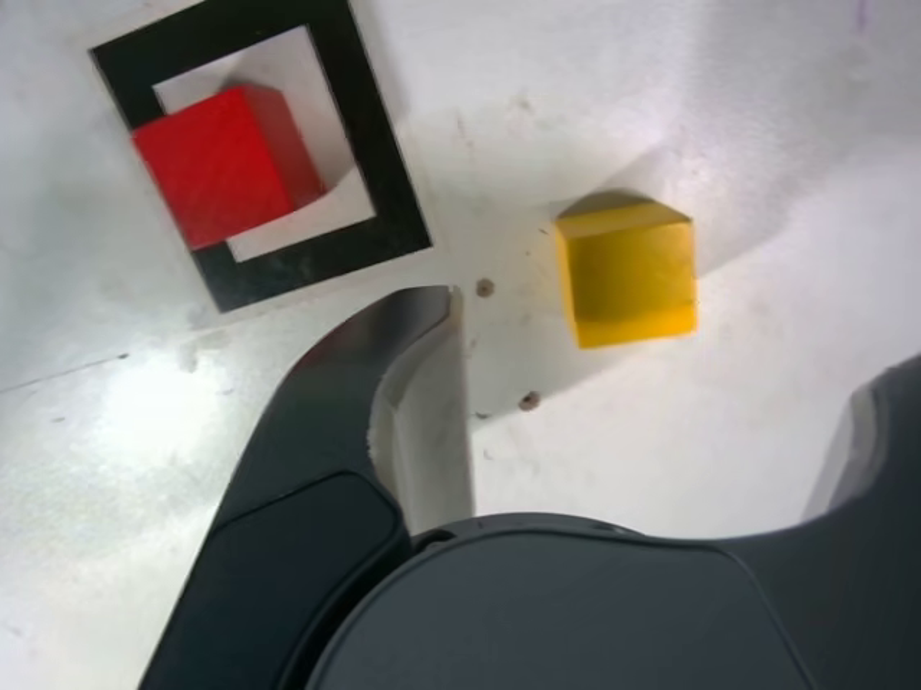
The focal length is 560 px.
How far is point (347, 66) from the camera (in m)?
0.199
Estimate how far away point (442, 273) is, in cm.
22.6
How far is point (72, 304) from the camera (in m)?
0.240
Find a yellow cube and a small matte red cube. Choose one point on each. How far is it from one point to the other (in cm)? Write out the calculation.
Yellow cube: at (628, 279), depth ≈ 18.2 cm
Small matte red cube: at (228, 161), depth ≈ 17.5 cm
Difference in the image plane ≈ 13.2 cm
Depth difference = 18.2 − 17.5 = 0.7 cm
Distance = √(difference in the image plane² + depth difference²) = √(13.2² + 0.7²) = 13.2 cm
